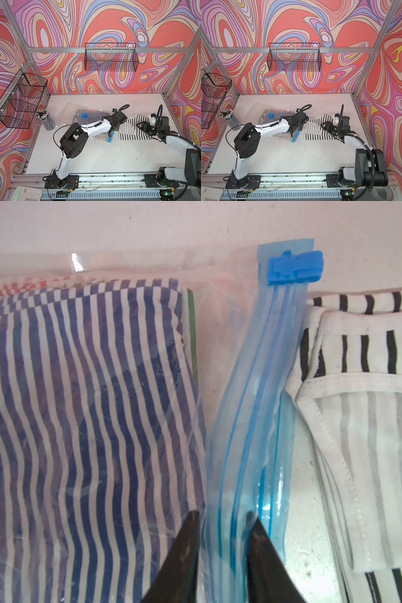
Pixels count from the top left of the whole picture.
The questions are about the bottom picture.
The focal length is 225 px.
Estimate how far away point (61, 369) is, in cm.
13.7
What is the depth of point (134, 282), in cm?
14.3
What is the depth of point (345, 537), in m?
0.138
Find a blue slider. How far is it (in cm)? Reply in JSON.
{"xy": [296, 267], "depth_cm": 14.3}
